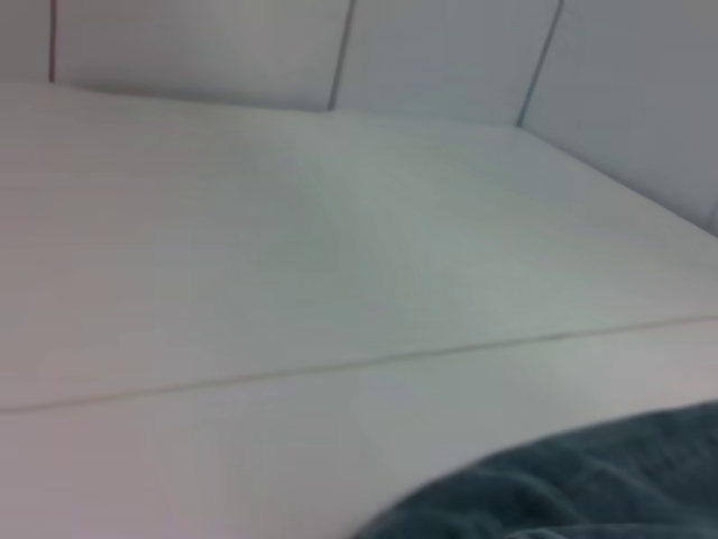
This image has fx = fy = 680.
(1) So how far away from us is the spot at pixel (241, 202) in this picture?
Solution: 66.5 cm
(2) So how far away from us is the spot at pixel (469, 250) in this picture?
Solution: 70.0 cm
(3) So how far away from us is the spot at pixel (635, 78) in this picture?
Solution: 104.4 cm
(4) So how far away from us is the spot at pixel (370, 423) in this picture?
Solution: 42.3 cm
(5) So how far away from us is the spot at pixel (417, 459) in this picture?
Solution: 40.5 cm
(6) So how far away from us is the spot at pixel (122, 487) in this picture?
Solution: 33.7 cm
